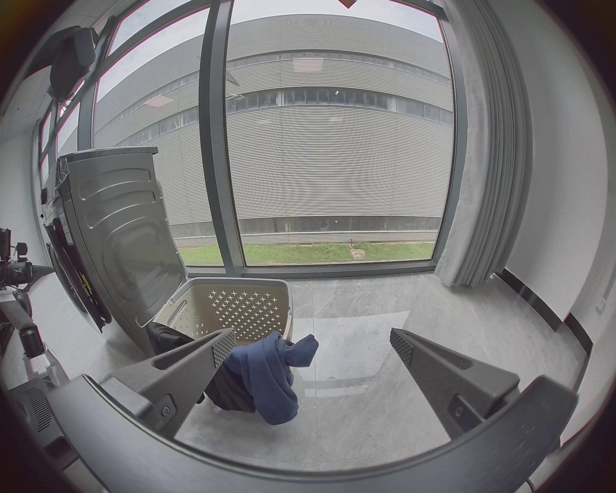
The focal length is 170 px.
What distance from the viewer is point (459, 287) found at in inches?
34.69

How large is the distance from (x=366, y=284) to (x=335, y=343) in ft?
1.552

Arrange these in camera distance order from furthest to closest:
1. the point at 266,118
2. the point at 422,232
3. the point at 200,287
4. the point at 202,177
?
the point at 422,232
the point at 202,177
the point at 266,118
the point at 200,287

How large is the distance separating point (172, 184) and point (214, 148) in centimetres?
44.9

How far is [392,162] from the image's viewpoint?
85.4 centimetres

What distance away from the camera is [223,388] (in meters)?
0.279

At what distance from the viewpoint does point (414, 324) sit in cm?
69.5

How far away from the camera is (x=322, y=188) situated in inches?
36.48

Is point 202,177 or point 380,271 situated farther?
point 380,271

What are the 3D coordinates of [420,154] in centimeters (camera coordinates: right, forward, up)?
(68.1, 82.4, 56.0)

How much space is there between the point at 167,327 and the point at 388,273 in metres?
1.193

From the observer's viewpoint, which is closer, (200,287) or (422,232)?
(200,287)

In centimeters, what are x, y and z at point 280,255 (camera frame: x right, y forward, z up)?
(-18.6, 111.3, -6.4)

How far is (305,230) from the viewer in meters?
1.039

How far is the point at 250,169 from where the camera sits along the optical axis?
0.869m

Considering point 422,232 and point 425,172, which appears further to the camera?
point 422,232

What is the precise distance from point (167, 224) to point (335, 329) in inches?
34.37

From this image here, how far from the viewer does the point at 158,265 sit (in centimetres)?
51.6

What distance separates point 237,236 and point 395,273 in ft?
3.592

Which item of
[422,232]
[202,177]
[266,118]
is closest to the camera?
[266,118]

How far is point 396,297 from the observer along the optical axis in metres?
0.886

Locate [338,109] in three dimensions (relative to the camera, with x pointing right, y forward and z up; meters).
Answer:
(0.163, 0.730, 0.728)

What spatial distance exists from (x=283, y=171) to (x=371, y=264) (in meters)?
0.836
